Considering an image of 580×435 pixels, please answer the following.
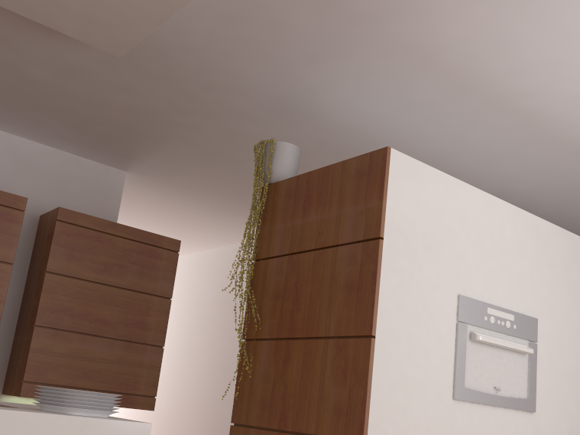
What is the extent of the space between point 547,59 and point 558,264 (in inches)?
44.4

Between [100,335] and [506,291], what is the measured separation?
260 centimetres

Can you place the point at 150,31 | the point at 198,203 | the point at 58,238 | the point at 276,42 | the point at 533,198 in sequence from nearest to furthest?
the point at 150,31, the point at 276,42, the point at 58,238, the point at 533,198, the point at 198,203

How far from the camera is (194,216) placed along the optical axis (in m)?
6.10

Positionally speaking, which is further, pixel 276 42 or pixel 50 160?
pixel 50 160

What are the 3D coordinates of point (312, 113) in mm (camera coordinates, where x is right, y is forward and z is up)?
(128, 3784, 576)

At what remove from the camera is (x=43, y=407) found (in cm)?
201

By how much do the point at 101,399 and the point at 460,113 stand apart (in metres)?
2.40

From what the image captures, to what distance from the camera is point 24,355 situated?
416 cm

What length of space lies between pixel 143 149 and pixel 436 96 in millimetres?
2110

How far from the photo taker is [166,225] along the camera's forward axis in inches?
256

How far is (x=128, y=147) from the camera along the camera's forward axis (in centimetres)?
463

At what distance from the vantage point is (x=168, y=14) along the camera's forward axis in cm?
275

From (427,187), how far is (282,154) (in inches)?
32.8

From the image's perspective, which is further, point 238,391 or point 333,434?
point 238,391

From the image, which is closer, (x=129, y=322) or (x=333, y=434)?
(x=333, y=434)

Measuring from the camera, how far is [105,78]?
144 inches

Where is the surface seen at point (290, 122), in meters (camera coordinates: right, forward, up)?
(0.00, 3.94, 0.55)

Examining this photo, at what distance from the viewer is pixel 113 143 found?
15.0 ft

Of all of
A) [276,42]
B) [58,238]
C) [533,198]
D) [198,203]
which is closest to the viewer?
[276,42]

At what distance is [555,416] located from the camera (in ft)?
10.9

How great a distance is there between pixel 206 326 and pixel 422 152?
358 centimetres

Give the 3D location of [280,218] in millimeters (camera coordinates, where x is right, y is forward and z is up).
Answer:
(-49, 3330, -4)
